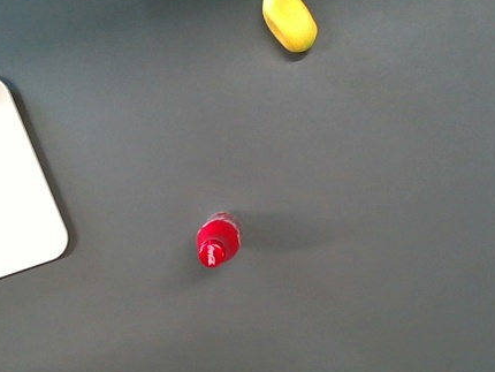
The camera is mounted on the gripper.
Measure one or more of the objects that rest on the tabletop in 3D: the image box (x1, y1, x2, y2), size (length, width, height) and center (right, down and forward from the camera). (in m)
red bottle: [197, 212, 241, 267]; [0.048, 0.044, 0.150]; [-0.034, 0.062, 0.554] m

